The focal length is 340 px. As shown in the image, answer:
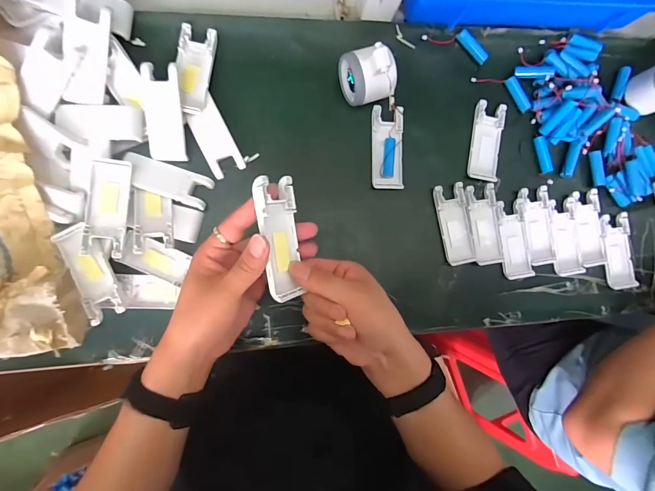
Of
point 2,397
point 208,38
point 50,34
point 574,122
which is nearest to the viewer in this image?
point 50,34

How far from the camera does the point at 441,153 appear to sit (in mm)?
447

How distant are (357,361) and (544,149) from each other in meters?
0.38

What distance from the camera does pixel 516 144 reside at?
475 mm

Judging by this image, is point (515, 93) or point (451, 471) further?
point (515, 93)

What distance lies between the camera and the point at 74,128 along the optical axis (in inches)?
14.45

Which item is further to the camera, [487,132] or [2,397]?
[2,397]

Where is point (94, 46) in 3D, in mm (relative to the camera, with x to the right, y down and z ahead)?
(-245, -210, 353)

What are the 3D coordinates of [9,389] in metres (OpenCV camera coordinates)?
(-0.710, 0.321, 0.749)

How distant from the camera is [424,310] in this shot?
0.44 meters

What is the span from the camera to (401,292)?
439 mm

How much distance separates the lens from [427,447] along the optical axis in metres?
0.35

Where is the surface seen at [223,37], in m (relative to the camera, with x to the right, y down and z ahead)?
(-0.125, -0.251, 0.405)

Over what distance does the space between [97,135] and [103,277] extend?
15.8cm

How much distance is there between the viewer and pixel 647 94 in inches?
19.04

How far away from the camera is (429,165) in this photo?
1.456ft

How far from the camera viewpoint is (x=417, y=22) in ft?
1.45

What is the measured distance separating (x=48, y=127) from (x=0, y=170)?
0.204ft

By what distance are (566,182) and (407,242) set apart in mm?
249

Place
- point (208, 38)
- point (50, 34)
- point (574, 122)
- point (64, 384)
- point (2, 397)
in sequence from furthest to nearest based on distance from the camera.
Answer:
point (64, 384) > point (2, 397) > point (574, 122) > point (208, 38) > point (50, 34)

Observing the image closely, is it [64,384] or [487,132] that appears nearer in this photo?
[487,132]

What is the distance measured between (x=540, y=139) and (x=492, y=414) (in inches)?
42.15

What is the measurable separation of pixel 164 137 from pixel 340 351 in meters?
0.31
